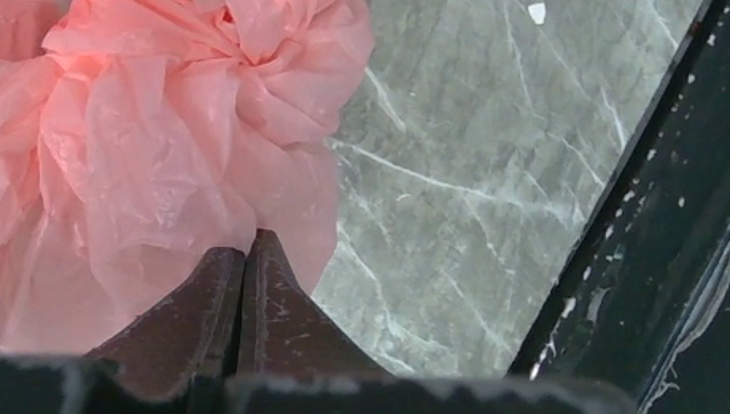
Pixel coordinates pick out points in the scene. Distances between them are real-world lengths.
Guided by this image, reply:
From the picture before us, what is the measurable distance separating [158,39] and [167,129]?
0.02 metres

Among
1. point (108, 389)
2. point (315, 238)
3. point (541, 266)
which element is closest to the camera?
point (108, 389)

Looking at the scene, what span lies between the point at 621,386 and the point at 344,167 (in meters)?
0.18

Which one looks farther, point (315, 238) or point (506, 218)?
point (506, 218)

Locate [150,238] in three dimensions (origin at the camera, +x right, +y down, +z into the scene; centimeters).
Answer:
(-4.0, 0.6, 12.6)

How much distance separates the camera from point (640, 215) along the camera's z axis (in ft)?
1.14

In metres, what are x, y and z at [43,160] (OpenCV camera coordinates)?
(-0.062, -0.009, 0.125)

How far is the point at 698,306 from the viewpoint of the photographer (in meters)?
0.36

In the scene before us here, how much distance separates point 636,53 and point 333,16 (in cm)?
23.1

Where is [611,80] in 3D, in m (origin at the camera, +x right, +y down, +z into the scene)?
(0.114, -0.059, 0.332)

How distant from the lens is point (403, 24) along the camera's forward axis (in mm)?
296

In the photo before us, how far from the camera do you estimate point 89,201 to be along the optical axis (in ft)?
0.40

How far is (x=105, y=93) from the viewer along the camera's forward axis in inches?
4.83

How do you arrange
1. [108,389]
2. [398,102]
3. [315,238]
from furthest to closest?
[398,102] > [315,238] > [108,389]

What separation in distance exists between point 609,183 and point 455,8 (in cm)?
11.4

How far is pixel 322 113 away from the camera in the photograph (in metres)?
0.15

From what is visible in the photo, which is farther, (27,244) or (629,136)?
(629,136)

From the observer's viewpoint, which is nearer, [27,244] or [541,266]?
[27,244]

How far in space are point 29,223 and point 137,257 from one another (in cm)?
2.2

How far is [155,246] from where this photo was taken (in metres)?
0.13

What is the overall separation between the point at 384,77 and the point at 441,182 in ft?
0.18

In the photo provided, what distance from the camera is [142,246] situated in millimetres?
126

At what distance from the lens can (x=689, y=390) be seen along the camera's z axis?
1.212 feet
